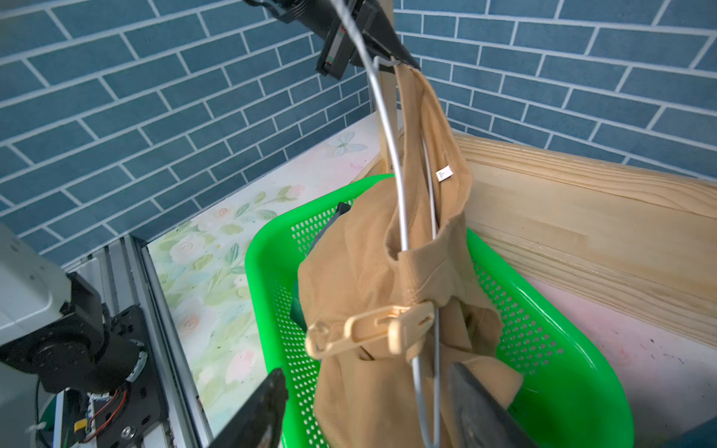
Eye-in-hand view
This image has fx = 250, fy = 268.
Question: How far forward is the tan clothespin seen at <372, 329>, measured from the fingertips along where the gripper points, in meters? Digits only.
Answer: 0.029

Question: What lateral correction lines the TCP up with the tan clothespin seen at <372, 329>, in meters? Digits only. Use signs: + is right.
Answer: 0.004

